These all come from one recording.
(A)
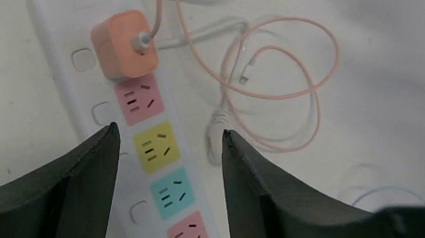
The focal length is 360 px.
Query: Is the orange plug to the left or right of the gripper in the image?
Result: Left.
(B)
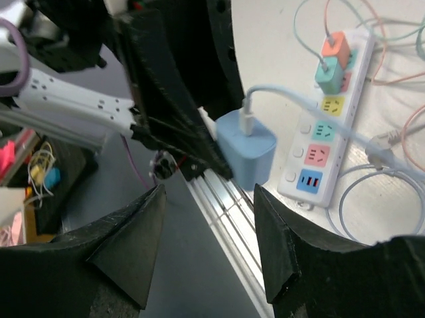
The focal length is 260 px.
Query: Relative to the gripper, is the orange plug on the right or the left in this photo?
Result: Right.
